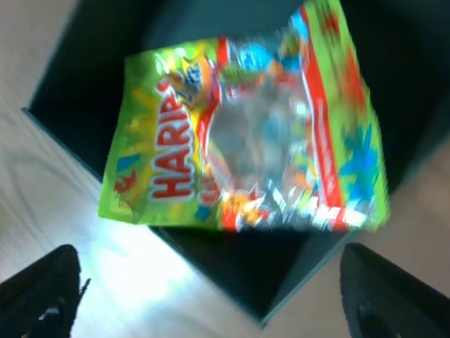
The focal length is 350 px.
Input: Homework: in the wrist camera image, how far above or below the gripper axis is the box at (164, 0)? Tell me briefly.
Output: Offset is 6.2 centimetres up.
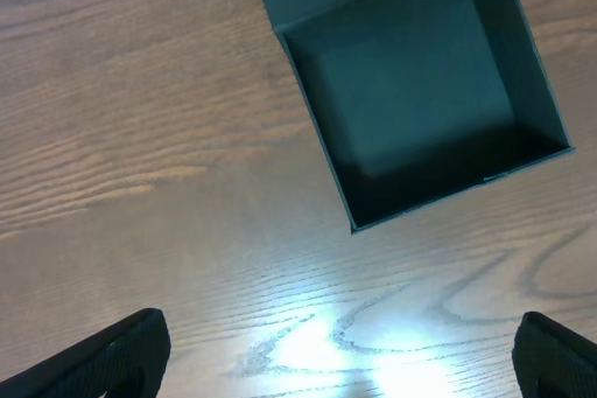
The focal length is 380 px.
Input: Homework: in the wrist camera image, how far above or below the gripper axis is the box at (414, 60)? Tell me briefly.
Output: Offset is 2.7 centimetres up.
